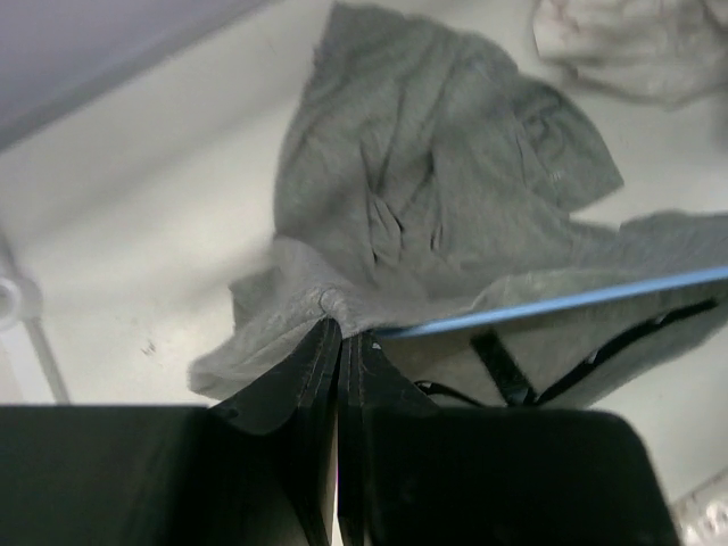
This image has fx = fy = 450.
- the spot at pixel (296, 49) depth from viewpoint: 51 cm.
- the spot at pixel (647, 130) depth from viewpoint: 49 cm.
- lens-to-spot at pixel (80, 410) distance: 3 cm.
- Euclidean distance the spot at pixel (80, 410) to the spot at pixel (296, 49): 55 cm.
